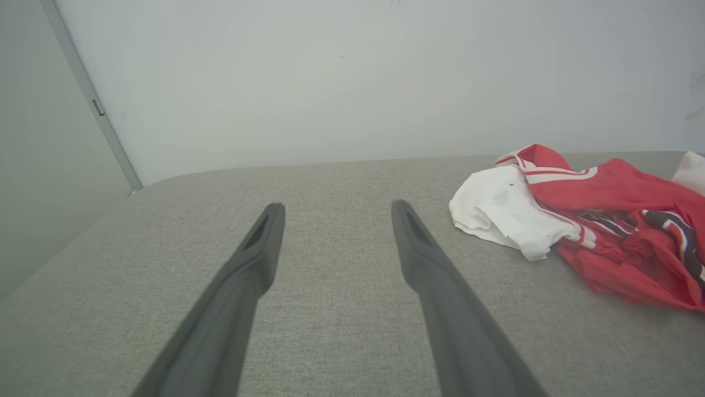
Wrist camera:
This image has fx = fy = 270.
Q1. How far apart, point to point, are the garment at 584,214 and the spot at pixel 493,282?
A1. About 11.3 cm.

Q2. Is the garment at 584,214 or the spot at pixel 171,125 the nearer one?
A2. The garment at 584,214.

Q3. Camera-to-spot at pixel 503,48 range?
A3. About 53.9 cm.

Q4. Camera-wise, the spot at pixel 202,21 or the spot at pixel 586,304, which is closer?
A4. The spot at pixel 586,304.

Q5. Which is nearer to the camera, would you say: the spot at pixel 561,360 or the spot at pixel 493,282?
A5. The spot at pixel 561,360.

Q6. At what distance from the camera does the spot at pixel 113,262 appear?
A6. About 28.3 cm.

